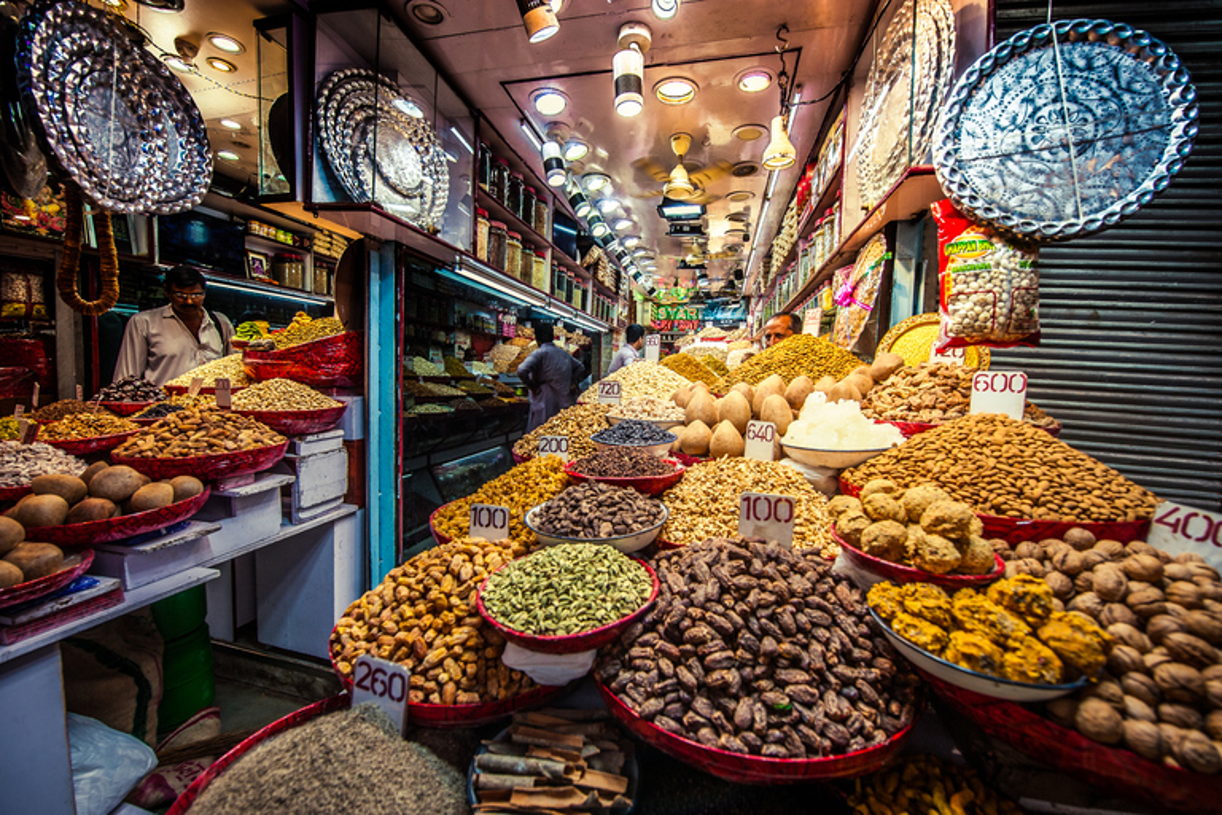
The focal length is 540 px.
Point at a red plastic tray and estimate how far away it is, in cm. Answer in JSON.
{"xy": [754, 763], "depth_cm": 61.9}
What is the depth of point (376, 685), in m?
0.766
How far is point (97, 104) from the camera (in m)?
1.237
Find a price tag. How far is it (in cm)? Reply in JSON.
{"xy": [382, 686], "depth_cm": 76.1}
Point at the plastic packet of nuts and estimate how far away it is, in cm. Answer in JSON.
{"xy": [984, 285], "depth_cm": 107.7}
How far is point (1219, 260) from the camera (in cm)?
132.7
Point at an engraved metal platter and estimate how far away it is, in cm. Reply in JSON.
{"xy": [1065, 128], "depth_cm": 99.9}
